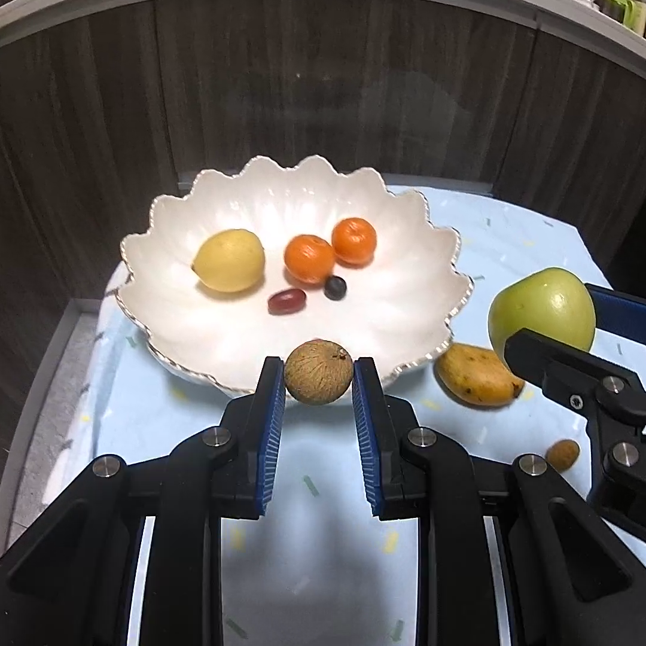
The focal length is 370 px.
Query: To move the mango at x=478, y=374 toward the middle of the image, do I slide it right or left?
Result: Left
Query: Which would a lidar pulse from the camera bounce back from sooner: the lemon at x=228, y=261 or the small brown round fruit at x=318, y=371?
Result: The small brown round fruit
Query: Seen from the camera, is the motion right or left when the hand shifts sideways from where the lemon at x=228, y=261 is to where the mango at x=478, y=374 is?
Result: Right
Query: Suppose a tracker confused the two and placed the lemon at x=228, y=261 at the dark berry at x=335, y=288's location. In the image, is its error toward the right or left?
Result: Right
